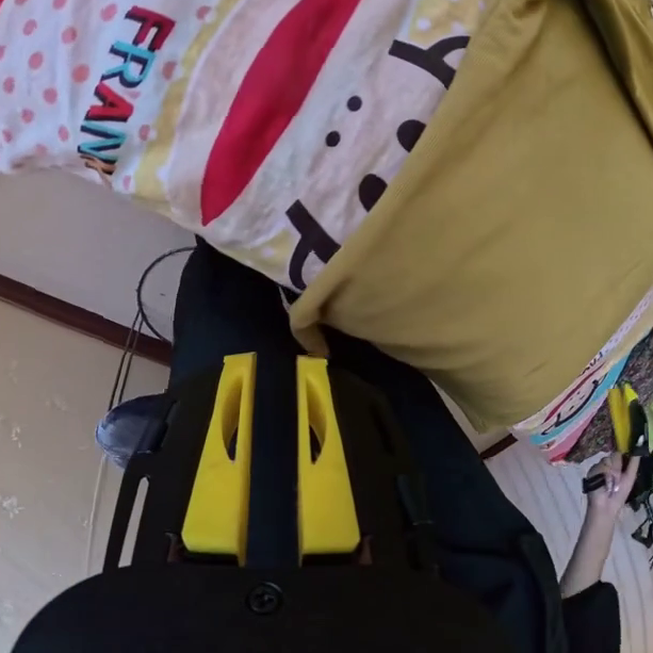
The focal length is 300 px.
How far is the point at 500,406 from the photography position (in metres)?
0.441

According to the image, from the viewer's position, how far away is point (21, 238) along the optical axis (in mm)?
734

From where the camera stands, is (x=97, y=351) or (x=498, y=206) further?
(x=97, y=351)

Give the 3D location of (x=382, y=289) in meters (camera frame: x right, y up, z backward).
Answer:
(0.043, 0.028, -0.229)

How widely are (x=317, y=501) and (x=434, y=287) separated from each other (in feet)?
0.668

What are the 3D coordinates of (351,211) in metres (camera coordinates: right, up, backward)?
(0.017, 0.075, -0.191)

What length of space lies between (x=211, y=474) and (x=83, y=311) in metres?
1.352

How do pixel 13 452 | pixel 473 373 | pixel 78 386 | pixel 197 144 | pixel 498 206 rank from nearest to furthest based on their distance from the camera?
pixel 197 144 → pixel 498 206 → pixel 473 373 → pixel 13 452 → pixel 78 386

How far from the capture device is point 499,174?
0.189 metres

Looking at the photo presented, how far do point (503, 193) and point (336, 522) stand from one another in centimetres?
23.9

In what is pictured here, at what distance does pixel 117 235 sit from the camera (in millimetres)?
882

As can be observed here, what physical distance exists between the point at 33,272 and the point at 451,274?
54.90 inches

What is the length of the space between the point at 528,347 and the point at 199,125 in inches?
15.04

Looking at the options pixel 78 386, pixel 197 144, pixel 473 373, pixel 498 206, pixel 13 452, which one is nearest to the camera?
pixel 197 144

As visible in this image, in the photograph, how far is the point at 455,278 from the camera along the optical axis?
0.767ft

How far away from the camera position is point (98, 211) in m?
0.803

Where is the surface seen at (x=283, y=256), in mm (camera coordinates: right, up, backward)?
(-29, 51, -213)

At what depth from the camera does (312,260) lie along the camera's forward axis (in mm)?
216

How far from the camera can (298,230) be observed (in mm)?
197

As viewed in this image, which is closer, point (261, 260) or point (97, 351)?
point (261, 260)

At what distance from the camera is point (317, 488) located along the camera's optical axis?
2.73 inches

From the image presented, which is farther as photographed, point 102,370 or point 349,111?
point 102,370
